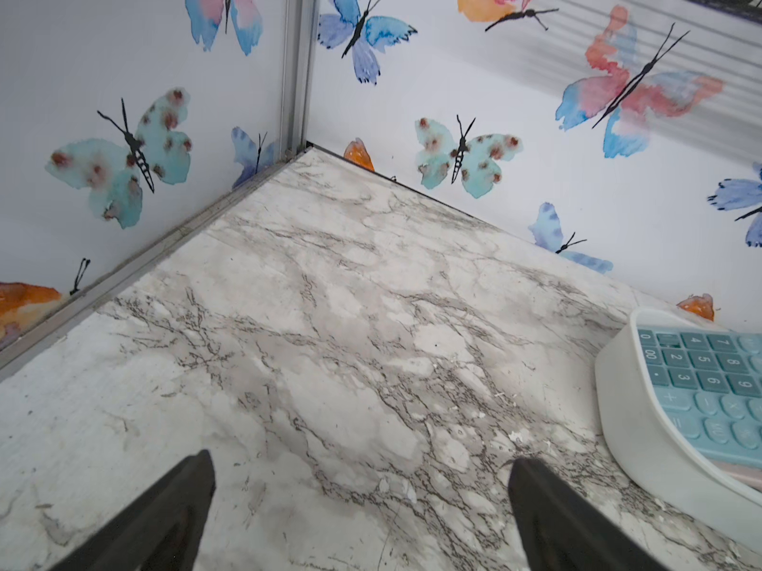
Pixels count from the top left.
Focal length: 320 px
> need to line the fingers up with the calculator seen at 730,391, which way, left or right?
right
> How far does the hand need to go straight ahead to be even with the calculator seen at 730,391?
~12.2 cm
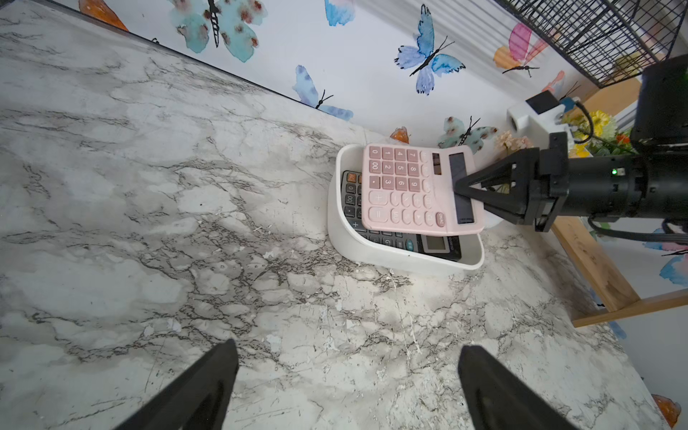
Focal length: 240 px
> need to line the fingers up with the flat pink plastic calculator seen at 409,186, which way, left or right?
right
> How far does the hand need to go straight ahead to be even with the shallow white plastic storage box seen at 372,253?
~18.2 cm
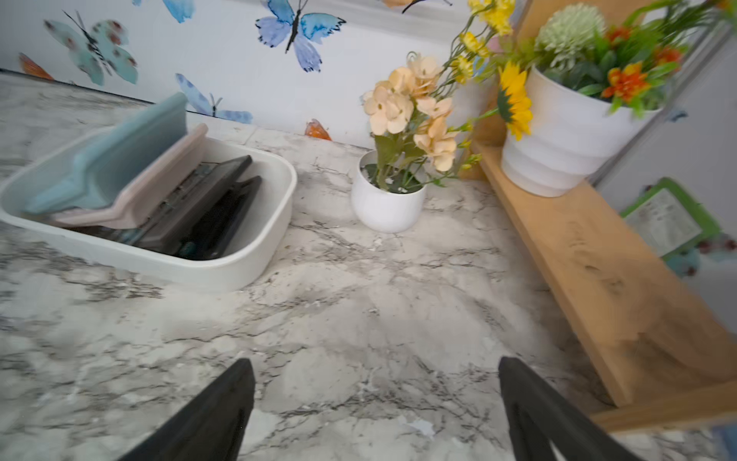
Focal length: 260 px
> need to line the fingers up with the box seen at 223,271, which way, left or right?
left
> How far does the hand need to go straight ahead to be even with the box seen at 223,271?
~12.5 cm
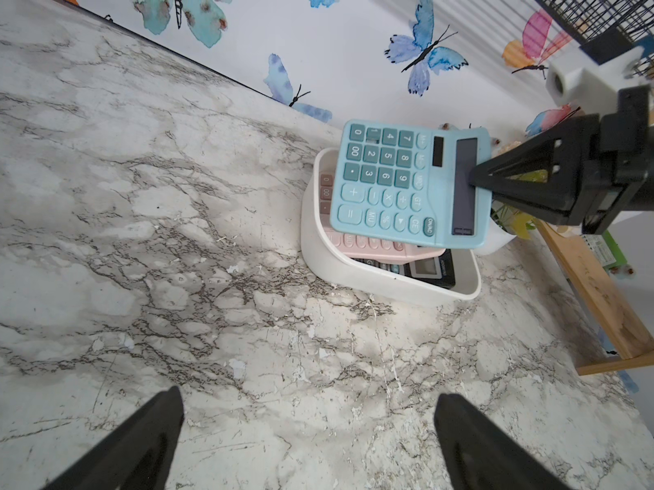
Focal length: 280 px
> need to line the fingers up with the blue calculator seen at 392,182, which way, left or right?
right
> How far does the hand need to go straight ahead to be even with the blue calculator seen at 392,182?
~18.8 cm
